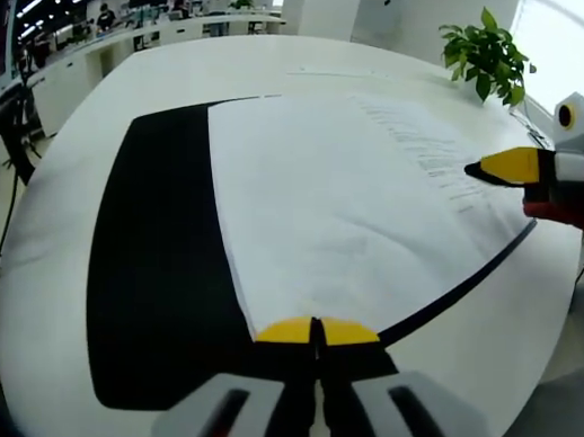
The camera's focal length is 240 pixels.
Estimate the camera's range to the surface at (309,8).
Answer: About 185.8cm.
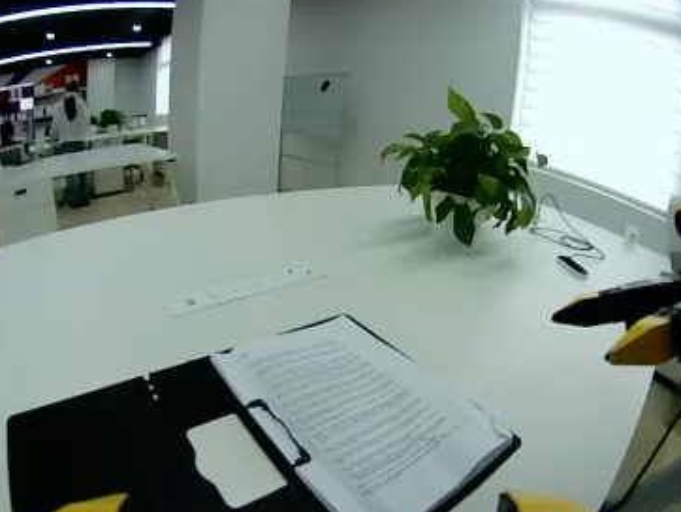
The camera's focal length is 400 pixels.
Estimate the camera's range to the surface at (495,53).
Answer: About 232.4cm.
